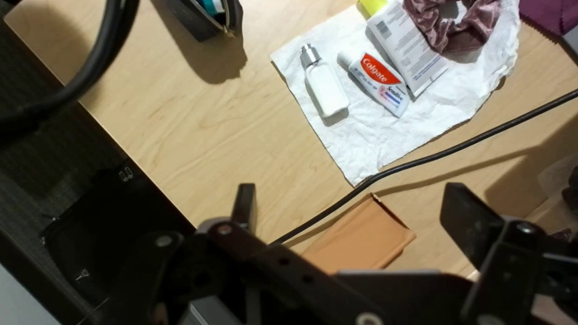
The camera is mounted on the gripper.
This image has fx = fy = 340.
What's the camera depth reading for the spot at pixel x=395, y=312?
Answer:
3.3in.
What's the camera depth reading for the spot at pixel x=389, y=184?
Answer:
15.9in.
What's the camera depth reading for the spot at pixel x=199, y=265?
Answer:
4.4in.
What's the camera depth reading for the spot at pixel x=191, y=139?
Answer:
15.3in.
